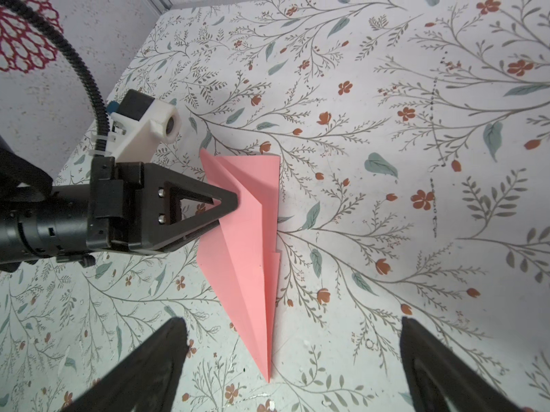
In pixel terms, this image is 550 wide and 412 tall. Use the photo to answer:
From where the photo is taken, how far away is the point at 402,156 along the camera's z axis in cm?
19.5

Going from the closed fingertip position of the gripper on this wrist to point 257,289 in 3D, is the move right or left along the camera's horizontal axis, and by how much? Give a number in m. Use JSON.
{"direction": "left", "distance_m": 0.021}

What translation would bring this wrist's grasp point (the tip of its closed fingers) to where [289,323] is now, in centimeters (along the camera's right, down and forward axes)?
(0.6, 4.5, 10.3)

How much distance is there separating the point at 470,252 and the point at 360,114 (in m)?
0.148

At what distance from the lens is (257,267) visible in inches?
8.23

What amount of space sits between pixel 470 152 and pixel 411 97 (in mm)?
72

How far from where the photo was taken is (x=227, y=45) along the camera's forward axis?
0.375m

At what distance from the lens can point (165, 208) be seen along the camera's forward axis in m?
0.201

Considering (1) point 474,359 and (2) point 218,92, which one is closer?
(1) point 474,359

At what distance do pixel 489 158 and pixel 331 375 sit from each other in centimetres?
19.7

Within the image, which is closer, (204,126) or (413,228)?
(413,228)

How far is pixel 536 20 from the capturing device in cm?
17.6

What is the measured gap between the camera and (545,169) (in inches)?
5.75

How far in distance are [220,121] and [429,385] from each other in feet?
1.062

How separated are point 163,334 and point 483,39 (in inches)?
12.38

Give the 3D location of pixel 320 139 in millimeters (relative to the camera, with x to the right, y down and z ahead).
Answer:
(49, -66, 239)

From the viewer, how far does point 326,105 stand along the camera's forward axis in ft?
0.818

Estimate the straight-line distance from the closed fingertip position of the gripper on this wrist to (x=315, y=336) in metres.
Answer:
0.106

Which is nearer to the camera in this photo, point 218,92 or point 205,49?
point 218,92

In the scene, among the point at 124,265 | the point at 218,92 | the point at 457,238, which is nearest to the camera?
the point at 457,238

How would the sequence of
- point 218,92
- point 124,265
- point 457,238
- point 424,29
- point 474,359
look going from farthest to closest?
point 218,92 → point 124,265 → point 424,29 → point 457,238 → point 474,359

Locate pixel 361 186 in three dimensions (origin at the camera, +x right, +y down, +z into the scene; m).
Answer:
(0.080, -0.017, 0.204)

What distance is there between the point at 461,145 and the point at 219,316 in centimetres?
25.7

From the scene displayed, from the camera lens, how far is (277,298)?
0.685 feet

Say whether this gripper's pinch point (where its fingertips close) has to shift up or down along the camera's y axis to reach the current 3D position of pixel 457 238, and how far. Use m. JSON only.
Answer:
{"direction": "up", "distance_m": 0.026}

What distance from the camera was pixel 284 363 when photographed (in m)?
0.190

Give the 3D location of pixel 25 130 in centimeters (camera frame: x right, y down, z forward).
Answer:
(-48.4, -13.9, 49.3)
